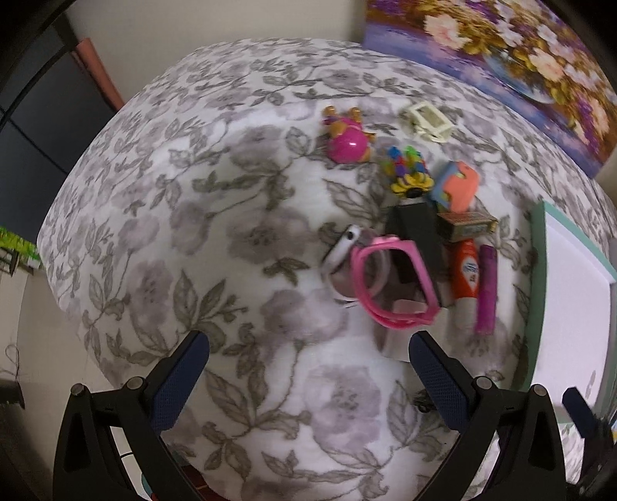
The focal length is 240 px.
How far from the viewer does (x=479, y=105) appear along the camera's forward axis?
9.59 inches

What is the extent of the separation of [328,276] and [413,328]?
0.070 metres

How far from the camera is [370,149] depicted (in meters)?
0.222

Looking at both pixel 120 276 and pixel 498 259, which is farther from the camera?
pixel 120 276

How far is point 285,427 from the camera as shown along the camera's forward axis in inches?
5.91

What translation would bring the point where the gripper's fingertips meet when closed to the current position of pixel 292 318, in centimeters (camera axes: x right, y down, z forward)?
(-1.1, 0.6, 4.7)

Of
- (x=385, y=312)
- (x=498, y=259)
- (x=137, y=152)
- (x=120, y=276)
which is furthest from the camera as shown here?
(x=137, y=152)

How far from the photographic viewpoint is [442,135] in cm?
21.8

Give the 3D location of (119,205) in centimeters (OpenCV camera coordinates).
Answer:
(-25.1, -8.0, 23.5)

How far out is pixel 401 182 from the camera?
17.7 cm

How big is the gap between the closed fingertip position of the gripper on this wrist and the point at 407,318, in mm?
60

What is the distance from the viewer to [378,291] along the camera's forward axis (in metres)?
0.177

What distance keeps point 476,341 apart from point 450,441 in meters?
0.092

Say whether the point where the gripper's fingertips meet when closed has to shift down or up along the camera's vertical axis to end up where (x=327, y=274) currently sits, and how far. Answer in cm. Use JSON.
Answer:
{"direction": "up", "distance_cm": 2.8}

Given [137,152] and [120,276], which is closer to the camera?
[120,276]

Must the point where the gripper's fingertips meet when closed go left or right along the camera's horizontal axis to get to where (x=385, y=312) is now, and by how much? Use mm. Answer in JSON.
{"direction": "right", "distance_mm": 49}

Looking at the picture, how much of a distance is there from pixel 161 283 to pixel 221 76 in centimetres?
38.6

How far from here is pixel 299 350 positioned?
17.0 centimetres

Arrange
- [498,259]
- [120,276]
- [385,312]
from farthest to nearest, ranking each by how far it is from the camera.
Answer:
[120,276], [498,259], [385,312]

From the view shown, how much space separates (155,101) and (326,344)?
0.533 meters

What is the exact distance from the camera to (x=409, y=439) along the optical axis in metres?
0.138

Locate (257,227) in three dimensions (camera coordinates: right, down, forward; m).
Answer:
(-0.044, -0.033, 0.204)

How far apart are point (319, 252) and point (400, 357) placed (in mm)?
103

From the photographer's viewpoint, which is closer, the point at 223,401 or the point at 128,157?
the point at 223,401

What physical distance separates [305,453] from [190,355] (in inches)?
5.17

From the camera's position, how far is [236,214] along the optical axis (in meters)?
0.210

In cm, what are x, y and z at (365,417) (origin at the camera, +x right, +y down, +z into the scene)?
(4.4, 11.6, 14.9)
